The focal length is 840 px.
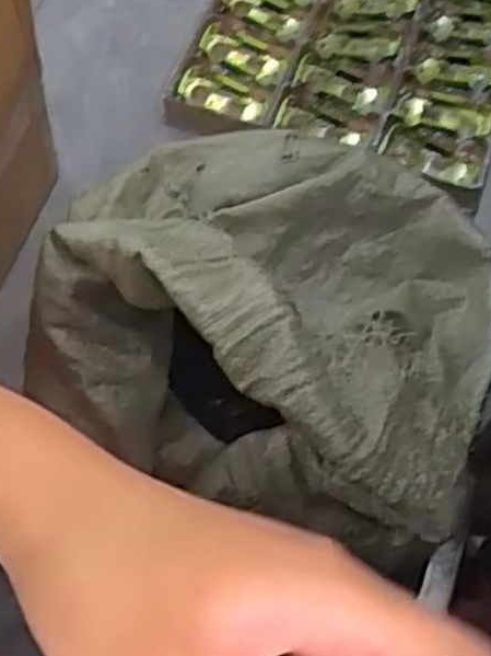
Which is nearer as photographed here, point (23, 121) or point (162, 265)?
point (162, 265)

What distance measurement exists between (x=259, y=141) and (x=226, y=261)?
9.23 inches

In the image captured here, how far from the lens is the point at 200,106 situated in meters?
1.154

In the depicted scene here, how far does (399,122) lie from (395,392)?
0.594 m

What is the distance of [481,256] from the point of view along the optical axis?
78.4 centimetres

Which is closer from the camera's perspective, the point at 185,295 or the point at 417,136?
the point at 185,295

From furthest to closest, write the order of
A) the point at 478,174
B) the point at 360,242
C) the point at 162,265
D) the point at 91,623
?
1. the point at 478,174
2. the point at 360,242
3. the point at 162,265
4. the point at 91,623

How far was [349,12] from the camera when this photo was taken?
3.937 ft

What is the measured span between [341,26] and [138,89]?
1.030ft

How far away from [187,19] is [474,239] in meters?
0.660

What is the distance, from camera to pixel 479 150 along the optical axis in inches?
44.42

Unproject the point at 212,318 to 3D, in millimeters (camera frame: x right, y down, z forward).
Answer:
(-24, -8, 620)

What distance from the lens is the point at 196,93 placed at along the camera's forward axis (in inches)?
45.48

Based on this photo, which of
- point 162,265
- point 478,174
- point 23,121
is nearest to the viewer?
point 162,265

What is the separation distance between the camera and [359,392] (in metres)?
0.636

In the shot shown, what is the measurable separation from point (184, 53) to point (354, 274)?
1.773 ft

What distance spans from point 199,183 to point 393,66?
1.599ft

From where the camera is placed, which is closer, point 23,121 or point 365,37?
point 23,121

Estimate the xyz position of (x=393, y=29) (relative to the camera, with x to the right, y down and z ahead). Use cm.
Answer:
(21.7, -43.7, 118.4)

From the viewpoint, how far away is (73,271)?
2.309ft

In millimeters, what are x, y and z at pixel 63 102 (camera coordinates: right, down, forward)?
(-267, -331, 1206)

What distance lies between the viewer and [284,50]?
1.189m

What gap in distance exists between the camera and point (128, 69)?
120.9cm
